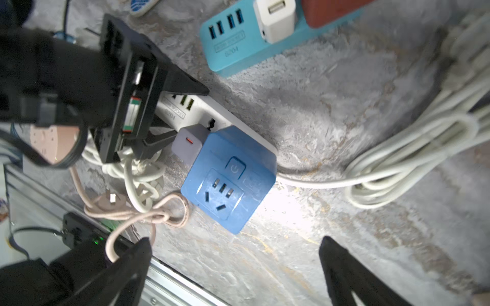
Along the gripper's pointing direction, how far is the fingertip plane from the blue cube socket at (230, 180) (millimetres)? 48
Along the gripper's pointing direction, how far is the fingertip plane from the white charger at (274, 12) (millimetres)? 93
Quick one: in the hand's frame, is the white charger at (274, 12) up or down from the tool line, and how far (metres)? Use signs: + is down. -0.117
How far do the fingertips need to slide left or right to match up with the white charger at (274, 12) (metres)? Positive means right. 0.026
